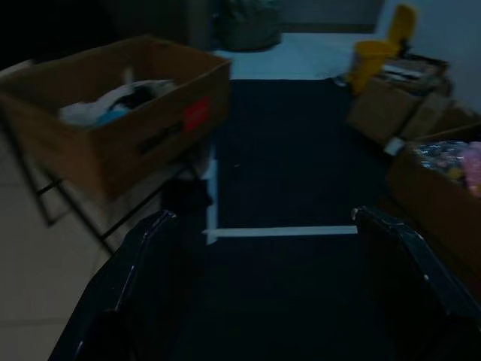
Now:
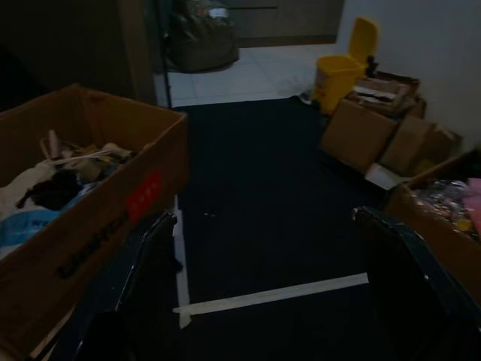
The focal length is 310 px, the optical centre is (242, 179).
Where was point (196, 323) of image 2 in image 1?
[220, 243]
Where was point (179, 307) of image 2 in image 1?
[208, 230]
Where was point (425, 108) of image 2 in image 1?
[451, 89]
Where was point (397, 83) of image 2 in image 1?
[427, 63]
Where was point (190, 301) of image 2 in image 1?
[217, 227]
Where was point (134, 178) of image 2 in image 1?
[190, 97]
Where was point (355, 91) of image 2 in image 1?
[384, 70]
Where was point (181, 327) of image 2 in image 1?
[207, 244]
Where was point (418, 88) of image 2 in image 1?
[447, 70]
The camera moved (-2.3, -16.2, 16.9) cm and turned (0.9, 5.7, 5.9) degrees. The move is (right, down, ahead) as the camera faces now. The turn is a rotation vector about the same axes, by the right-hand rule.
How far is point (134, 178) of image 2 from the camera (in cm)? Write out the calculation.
In image 1: (190, 97)
Lens distortion: small
Without the rotation = (190, 97) rotated by (-0.9, -5.7, -5.9) degrees = (150, 108)
Parallax in y = 108 - 178 = -70 px
Pixels from centre = 108 - 179 = -71 px
Depth = (focal length * move down - pixels from centre * move ahead) / parallax = (310 * (-16.2) - (-71) * 16.9) / (-70) = (-5022 - (-1199.9)) / (-70) = -3822.1 / (-70) = 54.6 cm
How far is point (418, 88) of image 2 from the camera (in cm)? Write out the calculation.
In image 1: (447, 70)
Lens distortion: small
Without the rotation = (447, 70) rotated by (-0.9, -5.7, -5.9) degrees = (393, 64)
Parallax in x = 393 - 418 = -25 px
Pixels from centre = 393 - 242 = 151 px
Depth = (focal length * move right - pixels from centre * move ahead) / parallax = (310 * (-2.3) - 151 * 16.9) / (-25) = (-713 - 2551.9) / (-25) = -3264.9 / (-25) = 130.6 cm
